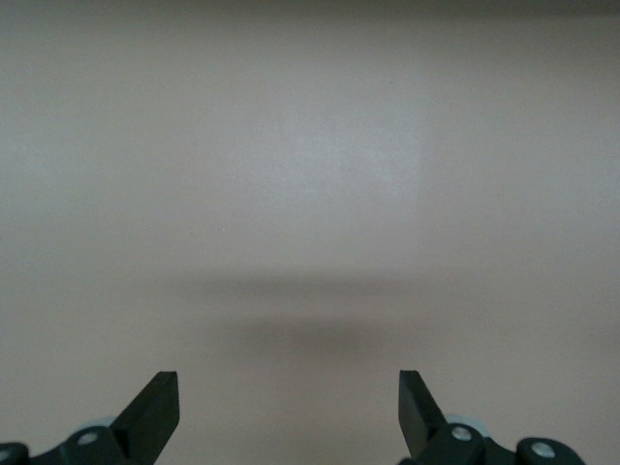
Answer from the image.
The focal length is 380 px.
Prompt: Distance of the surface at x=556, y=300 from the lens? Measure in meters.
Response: 0.523 m

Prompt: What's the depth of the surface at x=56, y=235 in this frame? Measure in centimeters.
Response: 52.9 cm

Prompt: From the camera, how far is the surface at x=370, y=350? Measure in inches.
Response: 21.0 in

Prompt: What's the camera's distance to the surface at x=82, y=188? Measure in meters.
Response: 0.523 m

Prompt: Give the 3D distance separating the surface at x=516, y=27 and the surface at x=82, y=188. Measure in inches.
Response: 24.9 in

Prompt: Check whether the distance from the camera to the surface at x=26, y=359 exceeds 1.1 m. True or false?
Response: False

